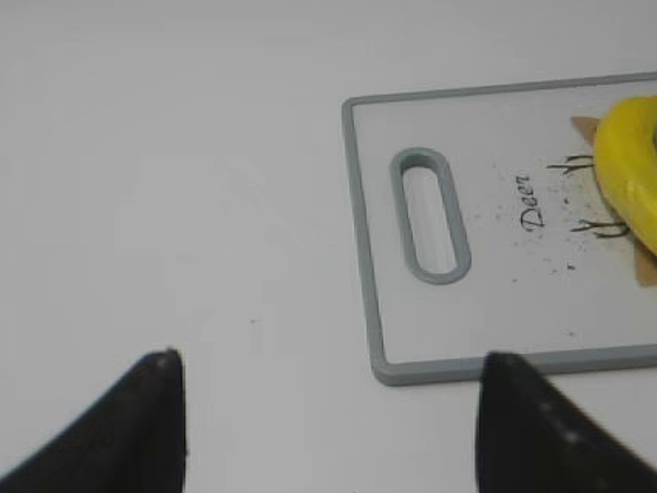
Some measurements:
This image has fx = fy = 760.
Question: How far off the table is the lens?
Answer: 38.3 cm.

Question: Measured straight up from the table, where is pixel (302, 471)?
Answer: 0.0 cm.

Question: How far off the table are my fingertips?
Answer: 27.1 cm.

